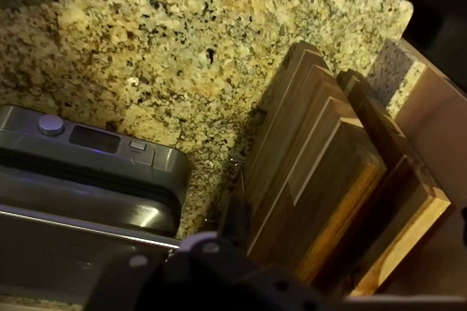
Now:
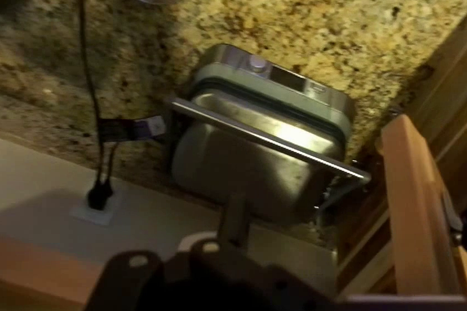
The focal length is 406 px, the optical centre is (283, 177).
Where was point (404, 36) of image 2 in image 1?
[227, 79]
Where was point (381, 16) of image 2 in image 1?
[196, 60]
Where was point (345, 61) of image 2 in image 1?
[167, 112]
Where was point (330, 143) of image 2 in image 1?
[156, 211]
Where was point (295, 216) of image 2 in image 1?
hidden
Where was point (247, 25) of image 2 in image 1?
[35, 80]
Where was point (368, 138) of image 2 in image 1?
[214, 193]
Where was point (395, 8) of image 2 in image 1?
[209, 50]
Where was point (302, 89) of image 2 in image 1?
[115, 149]
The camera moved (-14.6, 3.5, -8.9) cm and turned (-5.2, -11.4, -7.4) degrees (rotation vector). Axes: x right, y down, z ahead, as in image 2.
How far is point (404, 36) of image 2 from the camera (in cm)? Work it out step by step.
In image 1: (227, 79)
Lens distortion: small
With the camera's turn undone = (227, 79) rotated by (5.2, 11.4, 7.4) degrees = (323, 38)
Disparity in x = 323 − 404 = -81 px
Pixels from centre = 323 − 283 = 40 px
Depth = (focal length × move right − pixels from centre × move ahead) / disparity = (406 × (-14.6) − 40 × (-8.9)) / (-81) = (-5927.6 − (-356)) / (-81) = -5571.6 / (-81) = 68.8 cm
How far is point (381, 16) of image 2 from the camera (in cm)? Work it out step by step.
In image 1: (196, 60)
Lens distortion: small
With the camera's turn undone = (196, 60) rotated by (5.2, 11.4, 7.4) degrees = (295, 16)
Disparity in x = 295 − 381 = -86 px
Pixels from centre = 295 − 283 = 12 px
Depth = (focal length × move right − pixels from centre × move ahead) / disparity = (406 × (-14.6) − 12 × (-8.9)) / (-86) = (-5927.6 − (-106.8)) / (-86) = -5820.8 / (-86) = 67.7 cm
